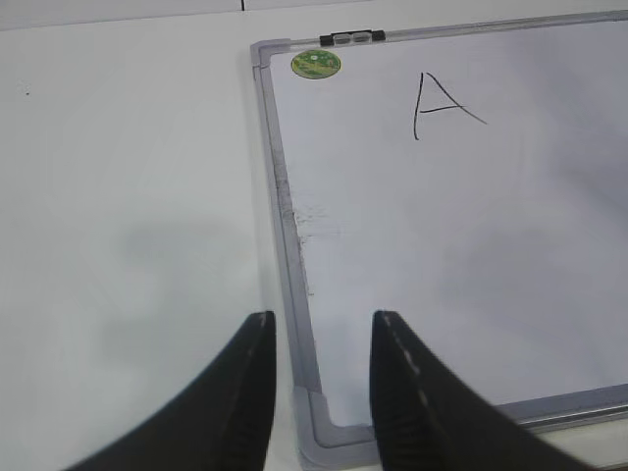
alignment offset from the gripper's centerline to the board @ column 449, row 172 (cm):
11.5 right / 3.8 down
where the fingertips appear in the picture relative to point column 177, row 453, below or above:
above
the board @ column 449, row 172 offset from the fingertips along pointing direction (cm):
31.5
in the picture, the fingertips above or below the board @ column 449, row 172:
below
